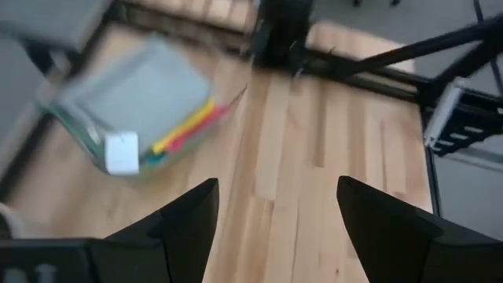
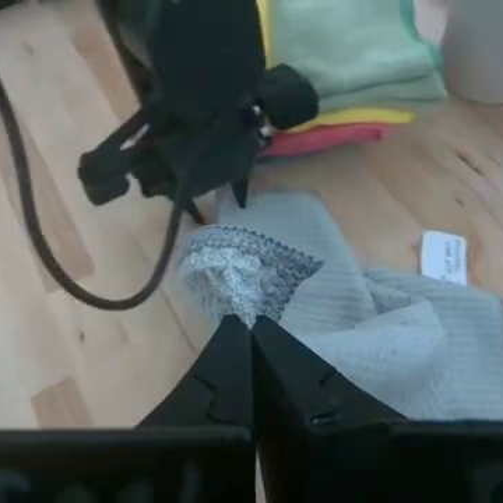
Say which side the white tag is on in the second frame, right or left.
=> right
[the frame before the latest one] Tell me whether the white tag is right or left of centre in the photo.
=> left
